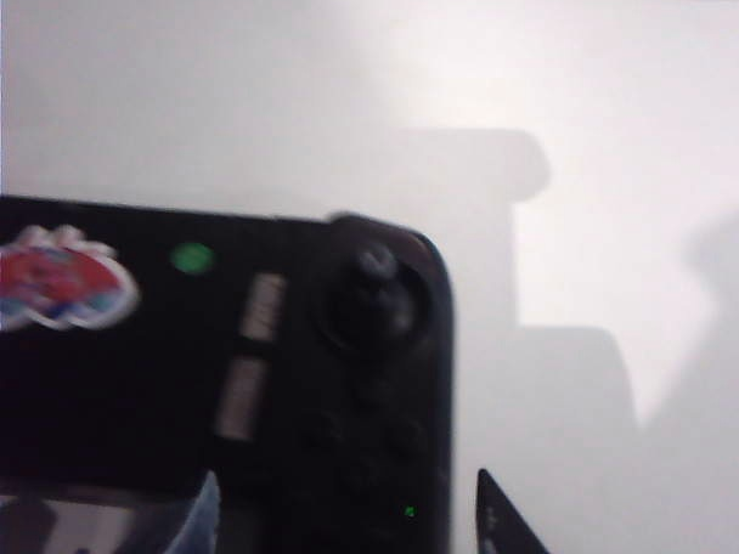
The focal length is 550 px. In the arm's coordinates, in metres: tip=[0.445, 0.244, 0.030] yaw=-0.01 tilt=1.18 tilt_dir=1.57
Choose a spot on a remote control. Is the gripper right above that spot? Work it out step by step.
Remote control: pixel (269, 352)
Where the gripper would land: (353, 504)
Gap right in the image ≈ -0.023 m
Gap up in the image ≈ 0.035 m
Image right, in the arm's axes = (cos(yaw), sin(yaw)) = (cos(-0.01), sin(-0.01)) = (1.000, -0.010)
Image up, in the arm's axes = (-sin(yaw), cos(yaw)) = (0.010, 1.000)
Move = gap right × image right + gap up × image up = -0.023 × (1.000, -0.010) + 0.035 × (0.010, 1.000) = (-0.023, 0.035) m
Target = tip + move = (0.445, 0.244) + (-0.023, 0.035) = (0.422, 0.279) m
Length of the move = √((-0.023)² + 0.035²) = 0.042 m
Lined up (within 0.02 m)? 0.042 ≥ 0.02, so no
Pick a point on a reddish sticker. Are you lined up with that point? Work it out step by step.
Reddish sticker: pixel (63, 281)
Where the gripper would land: (353, 504)
Gap right in the image ≈ -0.084 m
Gap up in the image ≈ 0.056 m
Image right, in the arm's axes = (cos(yaw), sin(yaw)) = (cos(-0.01), sin(-0.01)) = (1.000, -0.010)
Image up, in the arm's axes = (-sin(yaw), cos(yaw)) = (0.010, 1.000)
Move = gap right × image right + gap up × image up = -0.084 × (1.000, -0.010) + 0.056 × (0.010, 1.000) = (-0.083, 0.057) m
Target = tip + move = (0.445, 0.244) + (-0.083, 0.057) = (0.362, 0.301) m
Length of the move = √((-0.083)² + 0.057²) = 0.101 m
Lined up (within 0.02 m)? 0.101 ≥ 0.02, so no
